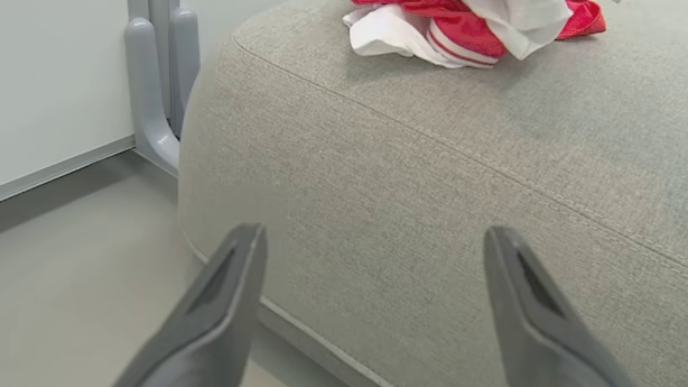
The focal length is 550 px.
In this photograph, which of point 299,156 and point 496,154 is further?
point 299,156

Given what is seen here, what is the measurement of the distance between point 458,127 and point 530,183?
0.064m

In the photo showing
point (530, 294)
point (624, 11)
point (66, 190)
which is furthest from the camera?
point (66, 190)

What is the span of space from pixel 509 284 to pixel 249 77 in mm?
387

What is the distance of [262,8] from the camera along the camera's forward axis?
0.861m

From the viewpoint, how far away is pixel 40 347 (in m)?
0.563

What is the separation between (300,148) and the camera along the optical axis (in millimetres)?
420

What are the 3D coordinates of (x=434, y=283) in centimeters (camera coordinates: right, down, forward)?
(6.5, 6.3, 38.2)

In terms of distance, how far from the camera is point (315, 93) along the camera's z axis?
0.420 meters

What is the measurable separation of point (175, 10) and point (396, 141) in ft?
1.541

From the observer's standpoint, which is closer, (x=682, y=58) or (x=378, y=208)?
(x=378, y=208)

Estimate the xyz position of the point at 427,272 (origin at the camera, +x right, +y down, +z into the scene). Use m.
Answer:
(0.060, 0.055, 0.382)

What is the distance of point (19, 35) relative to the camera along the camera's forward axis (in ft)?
1.896

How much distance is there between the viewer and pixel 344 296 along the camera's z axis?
0.438 metres

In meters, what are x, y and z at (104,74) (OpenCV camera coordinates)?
(-0.293, -0.147, 0.685)

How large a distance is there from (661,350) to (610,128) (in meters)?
0.153

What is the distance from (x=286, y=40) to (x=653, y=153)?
28.9 cm

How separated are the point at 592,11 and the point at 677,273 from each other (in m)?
0.257

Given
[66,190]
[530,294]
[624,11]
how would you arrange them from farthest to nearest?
[66,190]
[624,11]
[530,294]

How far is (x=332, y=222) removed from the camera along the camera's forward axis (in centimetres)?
41.8

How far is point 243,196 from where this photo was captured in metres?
0.467

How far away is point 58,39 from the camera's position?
61.5 centimetres

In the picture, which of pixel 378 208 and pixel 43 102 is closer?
pixel 378 208
